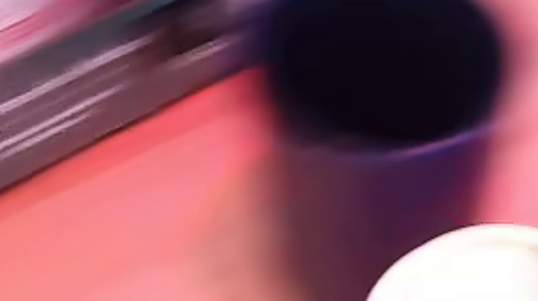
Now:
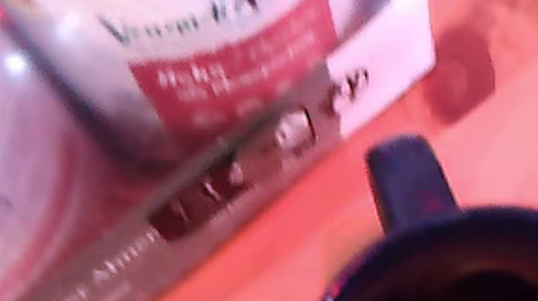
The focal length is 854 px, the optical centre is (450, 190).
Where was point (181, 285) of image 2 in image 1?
[157, 108]
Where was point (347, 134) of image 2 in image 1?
hidden
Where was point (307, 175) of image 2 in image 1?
hidden
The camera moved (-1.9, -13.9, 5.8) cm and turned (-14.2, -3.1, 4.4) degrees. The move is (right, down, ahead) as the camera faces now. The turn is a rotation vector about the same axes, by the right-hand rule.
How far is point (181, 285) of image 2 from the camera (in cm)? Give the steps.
Same point in image 1: (157, 108)
Lens distortion: small
With the camera's turn undone = (157, 108) rotated by (14.2, 3.1, -4.4) degrees = (180, -89)
Parallax in y = -89 - 285 = -374 px
Pixels from centre = -89 - 190 = -279 px
Depth = (focal length * move down - pixels from centre * move ahead) / parallax = (854 * (-13.9) - (-279) * 5.8) / (-374) = (-11870.6 - (-1618.2)) / (-374) = -10252.4 / (-374) = 27.4 cm
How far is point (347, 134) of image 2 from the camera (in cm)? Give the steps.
Same point in image 1: hidden, so can't triangulate
Estimated depth ~ 28.6 cm
